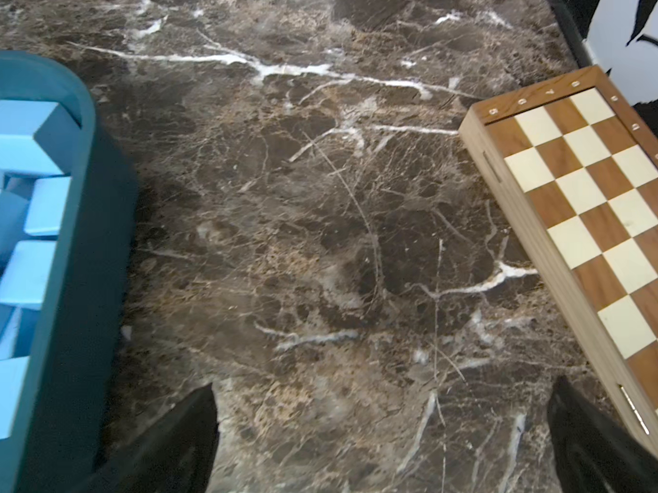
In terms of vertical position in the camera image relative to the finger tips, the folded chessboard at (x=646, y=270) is further up.
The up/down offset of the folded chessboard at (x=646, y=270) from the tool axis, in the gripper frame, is 3 centimeters down.
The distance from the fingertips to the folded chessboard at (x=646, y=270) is 20 centimeters.
